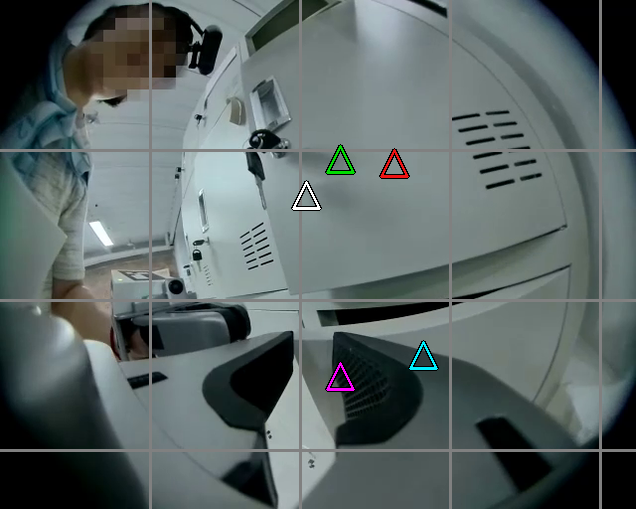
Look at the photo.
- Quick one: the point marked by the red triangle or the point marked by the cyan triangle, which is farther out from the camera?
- the point marked by the red triangle
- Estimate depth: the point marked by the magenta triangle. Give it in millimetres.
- about 90 mm
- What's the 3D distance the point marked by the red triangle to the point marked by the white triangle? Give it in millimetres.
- about 68 mm
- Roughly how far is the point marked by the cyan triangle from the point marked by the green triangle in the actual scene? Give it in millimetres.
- about 131 mm
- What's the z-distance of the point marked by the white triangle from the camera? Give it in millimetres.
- about 116 mm
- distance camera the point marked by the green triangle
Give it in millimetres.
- about 98 mm
